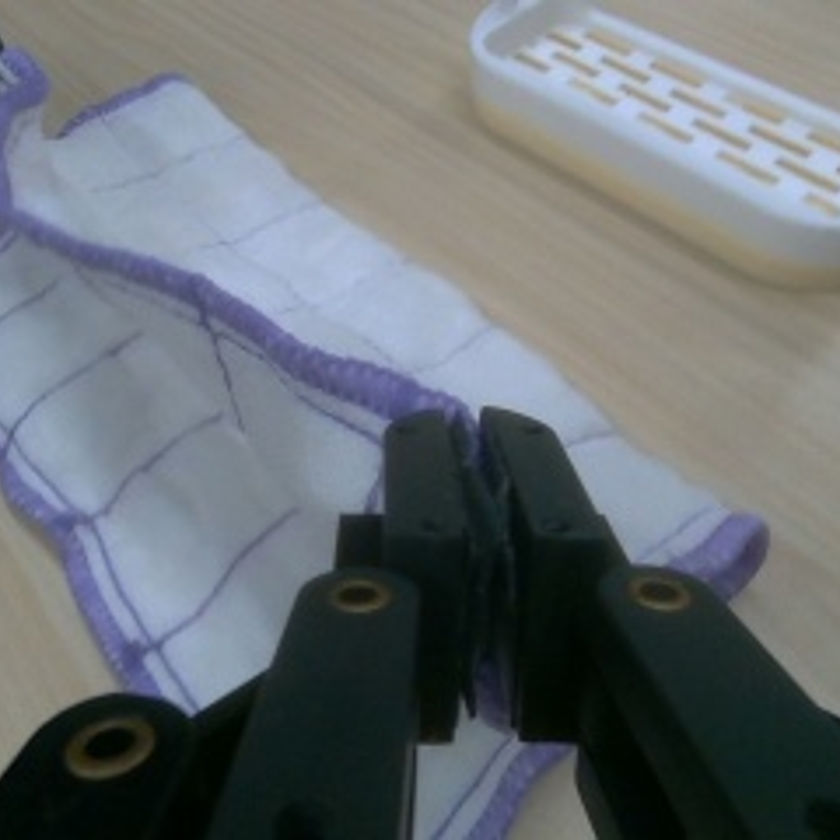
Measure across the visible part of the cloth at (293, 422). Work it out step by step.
Actual size: about 14.7 cm
Opposite edges: (109, 664), (415, 264)
Apparent size = sqrt((415 - 109)^2 + (664 - 264)^2) = 504 px
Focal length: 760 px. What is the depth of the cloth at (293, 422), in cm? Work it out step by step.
Distance from the camera = focal length * actual size / apparent size = 760 * 14.7 / 504 = 22.2 cm
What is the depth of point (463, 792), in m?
0.157
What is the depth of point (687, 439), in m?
0.205
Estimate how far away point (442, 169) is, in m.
0.275
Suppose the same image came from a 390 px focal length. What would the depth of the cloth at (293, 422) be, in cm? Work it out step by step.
Distance from the camera = focal length * actual size / apparent size = 390 * 14.7 / 504 = 11.4 cm
